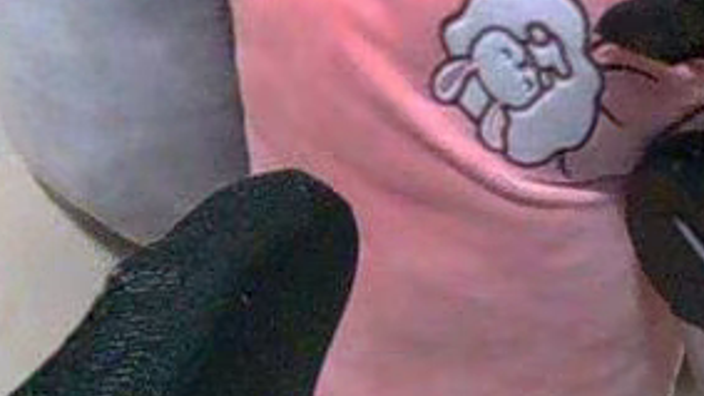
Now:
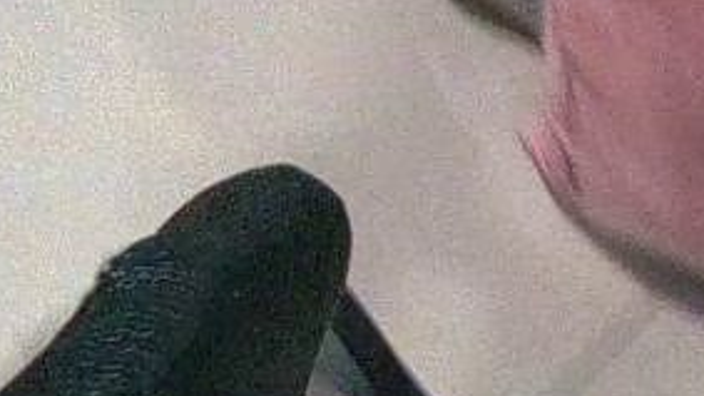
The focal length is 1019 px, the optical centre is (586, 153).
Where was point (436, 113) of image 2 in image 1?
hidden
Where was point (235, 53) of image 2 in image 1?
out of view
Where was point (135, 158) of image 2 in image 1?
out of view
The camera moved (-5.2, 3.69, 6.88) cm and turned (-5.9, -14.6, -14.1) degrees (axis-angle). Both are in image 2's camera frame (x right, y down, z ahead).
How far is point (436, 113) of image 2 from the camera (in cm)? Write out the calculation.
Same point in image 1: hidden, so can't triangulate
Depth by eye ≈ 61.0 cm
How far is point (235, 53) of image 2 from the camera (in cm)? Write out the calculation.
Same point in image 1: out of view, so can't triangulate
Depth by eye ≈ 62.6 cm
